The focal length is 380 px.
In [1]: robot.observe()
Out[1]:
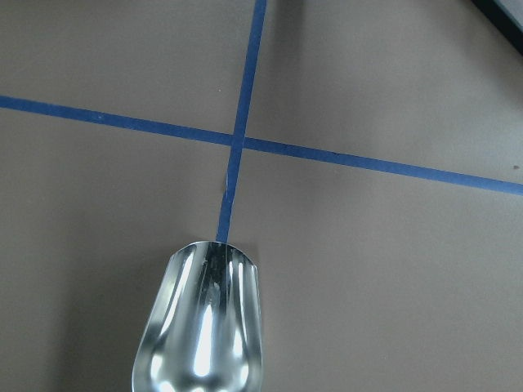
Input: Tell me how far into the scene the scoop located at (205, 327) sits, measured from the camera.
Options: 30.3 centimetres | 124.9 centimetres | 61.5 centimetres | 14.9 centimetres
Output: 30.3 centimetres
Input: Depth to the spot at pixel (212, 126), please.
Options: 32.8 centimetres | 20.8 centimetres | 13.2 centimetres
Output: 32.8 centimetres
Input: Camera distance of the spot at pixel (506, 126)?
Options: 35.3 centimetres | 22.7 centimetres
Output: 35.3 centimetres
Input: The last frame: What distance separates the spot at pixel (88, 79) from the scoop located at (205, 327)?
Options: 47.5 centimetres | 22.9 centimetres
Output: 22.9 centimetres
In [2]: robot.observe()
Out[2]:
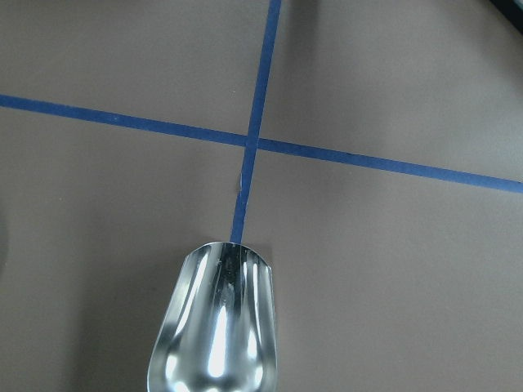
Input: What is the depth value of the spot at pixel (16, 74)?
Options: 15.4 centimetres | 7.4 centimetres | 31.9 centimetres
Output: 31.9 centimetres
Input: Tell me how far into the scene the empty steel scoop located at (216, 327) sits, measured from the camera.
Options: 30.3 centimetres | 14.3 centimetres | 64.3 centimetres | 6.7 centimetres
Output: 30.3 centimetres
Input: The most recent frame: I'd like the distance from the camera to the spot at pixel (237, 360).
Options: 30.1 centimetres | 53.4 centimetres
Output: 30.1 centimetres
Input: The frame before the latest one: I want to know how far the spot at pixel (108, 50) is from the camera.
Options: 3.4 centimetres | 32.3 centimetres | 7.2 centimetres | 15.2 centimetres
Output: 32.3 centimetres
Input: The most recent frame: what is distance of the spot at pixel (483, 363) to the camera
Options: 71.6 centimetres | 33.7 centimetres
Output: 33.7 centimetres
